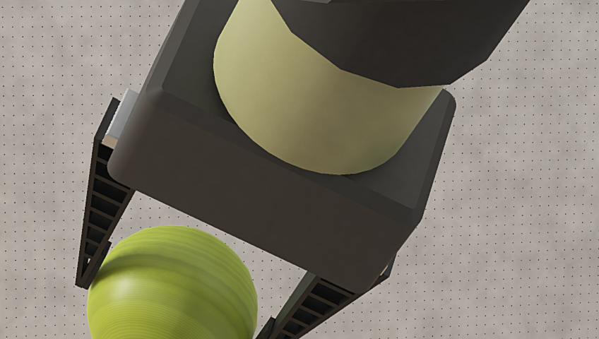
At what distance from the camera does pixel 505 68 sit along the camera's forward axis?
2.847m

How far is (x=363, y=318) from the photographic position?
284.9cm

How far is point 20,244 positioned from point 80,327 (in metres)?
0.145

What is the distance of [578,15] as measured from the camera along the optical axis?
9.391 feet

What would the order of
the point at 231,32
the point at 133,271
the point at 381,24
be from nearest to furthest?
the point at 381,24, the point at 231,32, the point at 133,271

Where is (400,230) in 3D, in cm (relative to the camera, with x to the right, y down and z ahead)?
(3.0, 1.8, 58.9)

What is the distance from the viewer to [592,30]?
2.871 metres

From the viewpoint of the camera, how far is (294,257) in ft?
2.007

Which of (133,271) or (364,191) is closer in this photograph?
(364,191)

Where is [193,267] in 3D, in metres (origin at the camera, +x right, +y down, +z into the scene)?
(-0.036, 0.033, 0.684)

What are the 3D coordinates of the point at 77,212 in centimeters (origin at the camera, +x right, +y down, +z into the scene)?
(-30.4, 5.8, 273.1)

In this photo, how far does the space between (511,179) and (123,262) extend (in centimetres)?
221.4

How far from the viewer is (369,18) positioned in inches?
20.30

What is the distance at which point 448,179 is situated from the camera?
285.0 cm

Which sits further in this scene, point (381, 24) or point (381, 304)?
point (381, 304)

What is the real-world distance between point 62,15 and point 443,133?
2.122 metres

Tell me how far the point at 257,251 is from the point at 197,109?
2.224m

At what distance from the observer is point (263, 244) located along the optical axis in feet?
2.005

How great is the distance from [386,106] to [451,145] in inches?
90.53

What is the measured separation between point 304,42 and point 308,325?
160mm

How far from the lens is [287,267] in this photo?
2812mm

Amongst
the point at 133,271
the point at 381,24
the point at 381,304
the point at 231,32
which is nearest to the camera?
the point at 381,24
